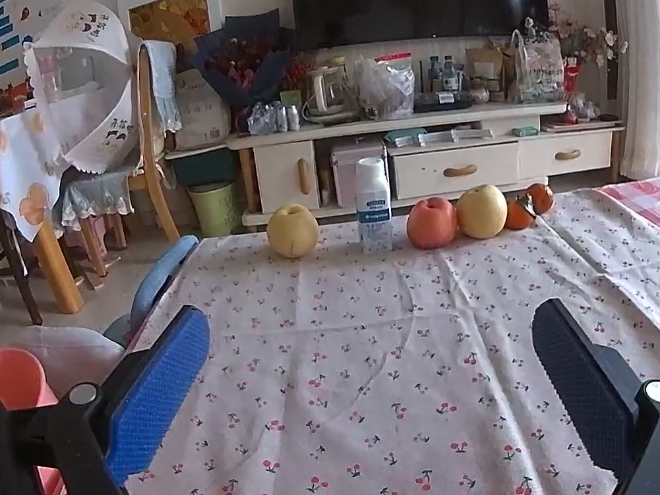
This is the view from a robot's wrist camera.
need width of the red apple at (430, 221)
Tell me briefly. 7.5 cm, roughly.
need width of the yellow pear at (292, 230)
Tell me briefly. 7.9 cm, roughly.
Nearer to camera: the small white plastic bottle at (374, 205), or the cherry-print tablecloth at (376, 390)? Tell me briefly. The cherry-print tablecloth, by the look of it.
